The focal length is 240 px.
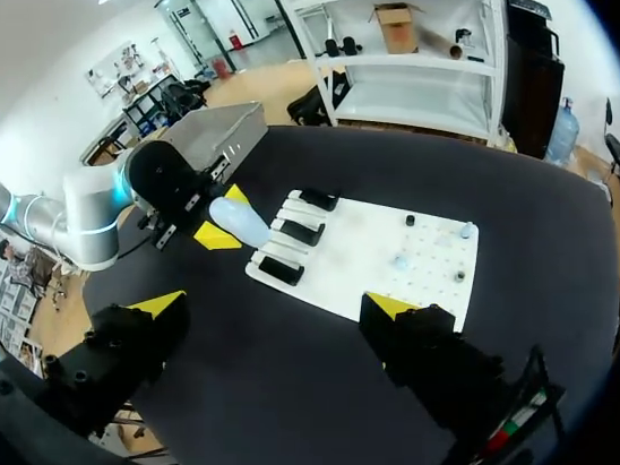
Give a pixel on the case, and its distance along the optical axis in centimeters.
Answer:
(237, 218), 18.3 centimeters

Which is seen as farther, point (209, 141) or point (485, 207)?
point (209, 141)

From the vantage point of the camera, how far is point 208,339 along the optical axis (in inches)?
11.63

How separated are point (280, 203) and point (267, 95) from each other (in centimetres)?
253.6

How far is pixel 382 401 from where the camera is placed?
0.664ft

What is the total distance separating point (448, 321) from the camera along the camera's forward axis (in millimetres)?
73

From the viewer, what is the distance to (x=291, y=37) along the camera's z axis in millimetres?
2862

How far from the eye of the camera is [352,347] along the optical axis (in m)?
0.25

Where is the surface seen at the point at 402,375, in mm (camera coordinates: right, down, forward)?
(37, 55, 75)

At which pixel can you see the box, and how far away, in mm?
(198,130), 658 mm

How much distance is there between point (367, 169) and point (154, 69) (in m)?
4.45

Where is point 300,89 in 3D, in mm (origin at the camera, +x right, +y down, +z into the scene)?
(-68, -1513, 2230)

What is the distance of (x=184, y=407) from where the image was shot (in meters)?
0.24

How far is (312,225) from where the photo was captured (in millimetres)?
347

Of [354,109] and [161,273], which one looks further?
[354,109]

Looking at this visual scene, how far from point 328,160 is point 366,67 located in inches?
65.07

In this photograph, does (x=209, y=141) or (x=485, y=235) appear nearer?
(x=485, y=235)

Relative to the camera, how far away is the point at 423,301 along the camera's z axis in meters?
0.24

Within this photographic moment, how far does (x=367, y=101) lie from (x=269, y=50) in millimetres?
2772
